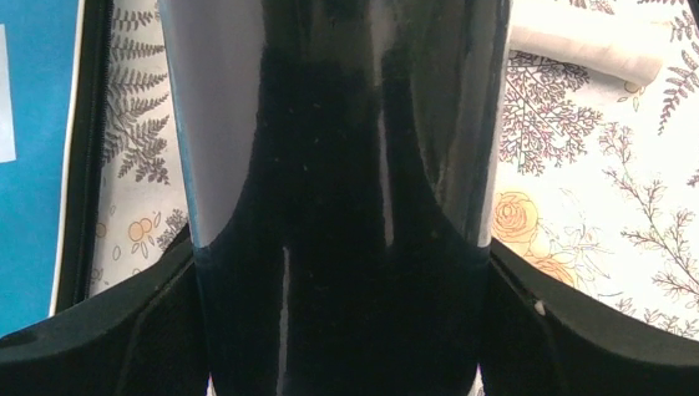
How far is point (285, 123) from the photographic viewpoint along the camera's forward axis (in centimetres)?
8.2

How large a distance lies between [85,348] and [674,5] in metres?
0.300

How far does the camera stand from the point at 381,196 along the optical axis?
0.281ft

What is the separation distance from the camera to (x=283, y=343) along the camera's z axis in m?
0.100

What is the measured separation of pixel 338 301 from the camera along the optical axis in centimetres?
9.4

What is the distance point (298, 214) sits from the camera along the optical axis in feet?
0.288

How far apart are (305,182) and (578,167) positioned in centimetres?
22.3

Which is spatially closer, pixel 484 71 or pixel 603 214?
pixel 484 71

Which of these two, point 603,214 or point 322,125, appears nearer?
point 322,125

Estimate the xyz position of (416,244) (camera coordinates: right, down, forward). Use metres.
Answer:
(0.011, 0.008, 0.091)

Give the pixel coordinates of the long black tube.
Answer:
[349, 113]

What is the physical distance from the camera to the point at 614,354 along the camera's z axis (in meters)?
0.066

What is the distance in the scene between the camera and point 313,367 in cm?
10.0

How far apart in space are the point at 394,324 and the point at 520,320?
0.074 feet

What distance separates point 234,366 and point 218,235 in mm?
29

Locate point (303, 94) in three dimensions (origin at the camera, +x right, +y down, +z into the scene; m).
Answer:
(-0.007, -0.016, 0.079)

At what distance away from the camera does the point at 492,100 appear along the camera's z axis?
93 mm

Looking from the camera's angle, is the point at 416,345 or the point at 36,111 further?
the point at 36,111
